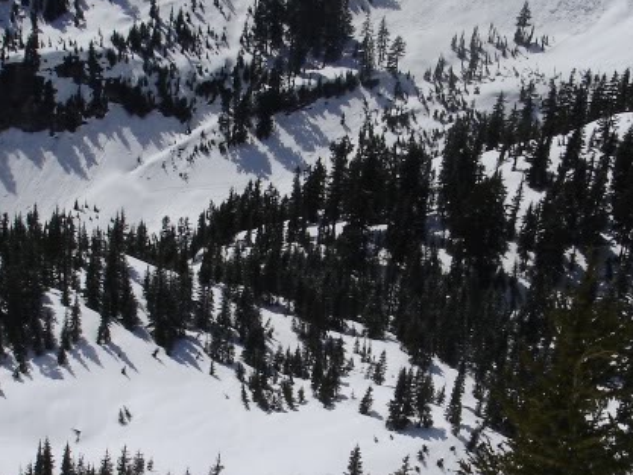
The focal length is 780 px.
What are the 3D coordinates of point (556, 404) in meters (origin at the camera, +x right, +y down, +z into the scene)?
(3.82, 2.69, 11.97)

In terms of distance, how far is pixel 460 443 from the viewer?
2810 inches

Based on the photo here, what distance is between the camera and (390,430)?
71491 mm

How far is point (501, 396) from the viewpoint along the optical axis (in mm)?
13572

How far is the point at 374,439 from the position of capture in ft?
226

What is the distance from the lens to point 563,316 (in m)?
12.7

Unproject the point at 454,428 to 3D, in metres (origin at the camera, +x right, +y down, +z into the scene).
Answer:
(13.71, 19.15, 74.52)

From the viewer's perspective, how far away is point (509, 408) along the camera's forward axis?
1286 centimetres

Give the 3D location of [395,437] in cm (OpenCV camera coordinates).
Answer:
(730, 1864, 6937)

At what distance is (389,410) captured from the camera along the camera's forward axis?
2955 inches

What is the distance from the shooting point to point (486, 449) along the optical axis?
13201mm

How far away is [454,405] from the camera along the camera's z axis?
251 feet
